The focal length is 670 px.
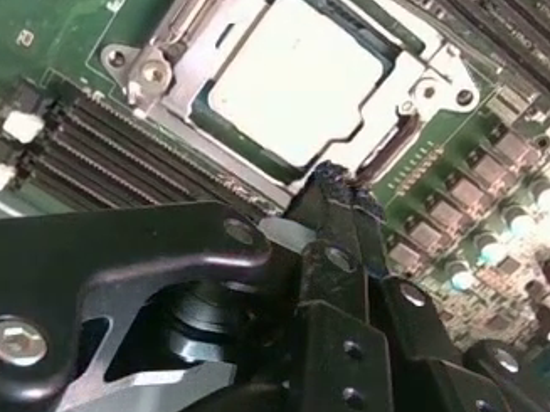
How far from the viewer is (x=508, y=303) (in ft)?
0.818

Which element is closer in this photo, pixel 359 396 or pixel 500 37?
pixel 359 396

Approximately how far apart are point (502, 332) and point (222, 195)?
122 mm

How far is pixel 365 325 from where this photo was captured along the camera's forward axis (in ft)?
0.322

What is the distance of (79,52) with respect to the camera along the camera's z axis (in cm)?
20.9

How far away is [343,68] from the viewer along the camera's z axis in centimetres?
20.1

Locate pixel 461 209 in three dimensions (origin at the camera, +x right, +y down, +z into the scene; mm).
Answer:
(64, 1, 230)

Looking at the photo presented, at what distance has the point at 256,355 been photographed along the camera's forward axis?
0.110 m

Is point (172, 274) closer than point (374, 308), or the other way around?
point (172, 274)

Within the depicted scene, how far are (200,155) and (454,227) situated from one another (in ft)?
0.301

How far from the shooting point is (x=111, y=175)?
228 millimetres

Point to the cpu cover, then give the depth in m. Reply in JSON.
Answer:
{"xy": [177, 26], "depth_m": 0.198}

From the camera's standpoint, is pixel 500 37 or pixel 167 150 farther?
pixel 167 150

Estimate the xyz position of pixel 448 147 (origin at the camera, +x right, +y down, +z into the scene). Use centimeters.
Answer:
(5.7, -1.9, 22.0)

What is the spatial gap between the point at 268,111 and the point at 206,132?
0.84 inches

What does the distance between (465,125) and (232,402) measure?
16.0 cm

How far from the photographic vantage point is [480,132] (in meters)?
0.217

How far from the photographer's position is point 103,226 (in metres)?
0.095
